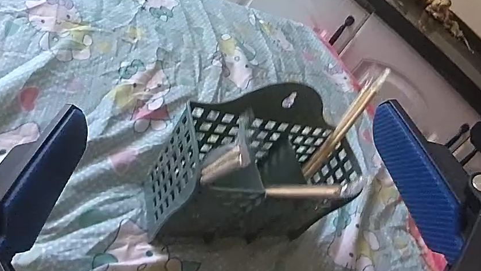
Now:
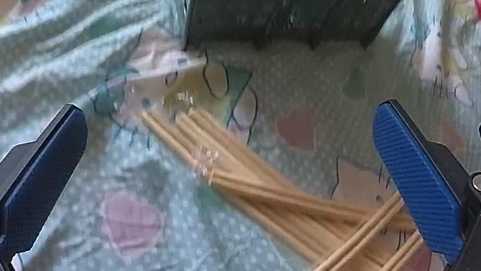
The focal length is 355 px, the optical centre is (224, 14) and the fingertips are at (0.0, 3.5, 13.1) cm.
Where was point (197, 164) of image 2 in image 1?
out of view
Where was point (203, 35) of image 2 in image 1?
[166, 235]
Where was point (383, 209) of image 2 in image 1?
out of view
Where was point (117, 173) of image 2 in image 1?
out of view
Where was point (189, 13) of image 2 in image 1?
[159, 227]
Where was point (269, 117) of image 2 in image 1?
out of view
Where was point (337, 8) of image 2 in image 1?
[272, 223]
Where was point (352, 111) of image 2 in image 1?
out of view
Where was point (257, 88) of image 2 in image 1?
out of view
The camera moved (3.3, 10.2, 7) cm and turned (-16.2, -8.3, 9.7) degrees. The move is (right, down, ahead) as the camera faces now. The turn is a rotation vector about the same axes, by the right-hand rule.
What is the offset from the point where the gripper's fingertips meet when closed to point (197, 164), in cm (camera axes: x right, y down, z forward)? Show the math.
In image 1: out of view, so can't triangulate
Depth by eye ≈ 18.8 cm
Right of the camera ≈ -1.5 cm
Down from the camera ≈ 8.6 cm
Offset = (right, down, depth) - fingertips = (-1.5, 8.6, 18.8) - (0.0, 3.5, 13.1) = (-1.5, 5.1, 5.7) cm
Between the fingers? no
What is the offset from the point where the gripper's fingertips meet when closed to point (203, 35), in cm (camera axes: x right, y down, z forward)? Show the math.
In image 1: (166, 235)
Lens distortion: too large to triangulate
Depth by eye ≈ 24.7 cm
Right of the camera = (x - centre x) · depth / focal length = (203 - 224) · 24.7 / 355 = -1.5 cm
Down from the camera = (y - centre y) · depth / focal length = (35 - 14) · 24.7 / 355 = 1.5 cm
Offset = (right, down, depth) - fingertips = (-1.5, 1.5, 24.7) - (0.0, 3.5, 13.1) = (-1.5, -2.0, 11.6) cm
Between the fingers? no
